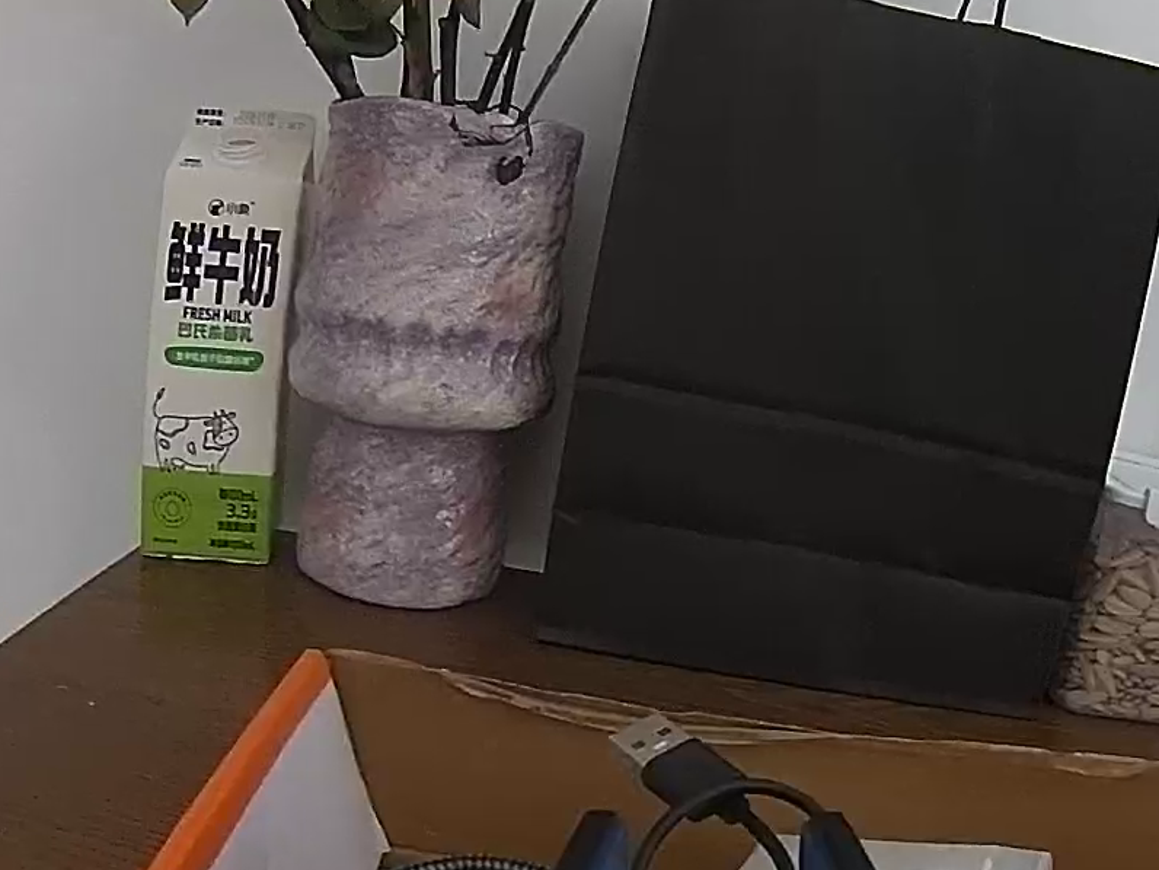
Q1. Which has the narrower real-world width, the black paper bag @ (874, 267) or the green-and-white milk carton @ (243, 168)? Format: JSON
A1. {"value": "green-and-white milk carton"}

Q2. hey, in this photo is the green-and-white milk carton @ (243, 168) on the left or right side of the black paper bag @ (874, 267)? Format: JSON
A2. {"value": "left"}

